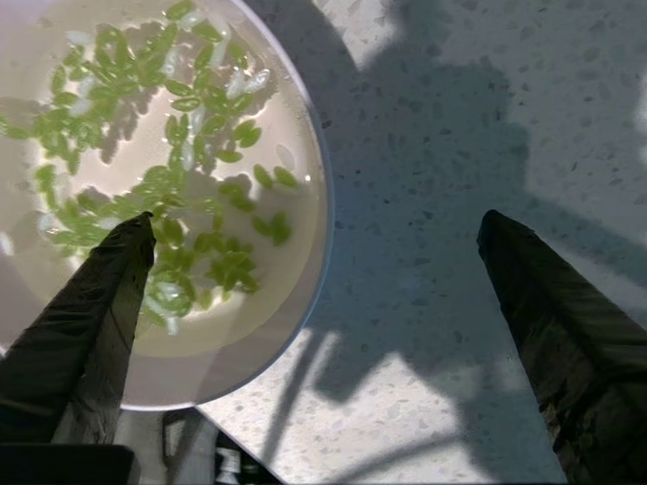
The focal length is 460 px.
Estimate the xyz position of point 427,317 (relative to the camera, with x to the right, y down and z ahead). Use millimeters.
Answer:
(31, 23, 141)

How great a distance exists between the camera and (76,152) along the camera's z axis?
135 mm

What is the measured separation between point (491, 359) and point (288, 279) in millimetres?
66

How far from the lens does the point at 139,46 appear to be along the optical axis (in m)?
0.132

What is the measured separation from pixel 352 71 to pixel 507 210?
56 mm

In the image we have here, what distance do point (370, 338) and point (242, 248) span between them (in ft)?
0.161

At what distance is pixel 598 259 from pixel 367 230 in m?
0.063

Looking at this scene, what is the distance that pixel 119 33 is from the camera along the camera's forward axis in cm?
13.0

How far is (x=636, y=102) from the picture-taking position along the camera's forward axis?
11.6cm

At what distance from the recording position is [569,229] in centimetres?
12.9

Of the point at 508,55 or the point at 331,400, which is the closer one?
the point at 508,55

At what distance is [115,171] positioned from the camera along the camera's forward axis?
13.8 centimetres

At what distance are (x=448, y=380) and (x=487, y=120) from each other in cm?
7.8

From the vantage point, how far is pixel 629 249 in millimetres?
127

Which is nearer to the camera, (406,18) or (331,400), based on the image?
(406,18)

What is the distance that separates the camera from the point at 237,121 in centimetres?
13.4

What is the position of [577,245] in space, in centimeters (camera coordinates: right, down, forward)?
(6.9, 0.1, 13.0)

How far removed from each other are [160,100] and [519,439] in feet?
0.506

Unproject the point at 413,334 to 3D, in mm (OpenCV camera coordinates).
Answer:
(27, 28, 143)

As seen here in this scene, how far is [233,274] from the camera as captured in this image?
14.5 centimetres

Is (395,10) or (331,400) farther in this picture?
(331,400)
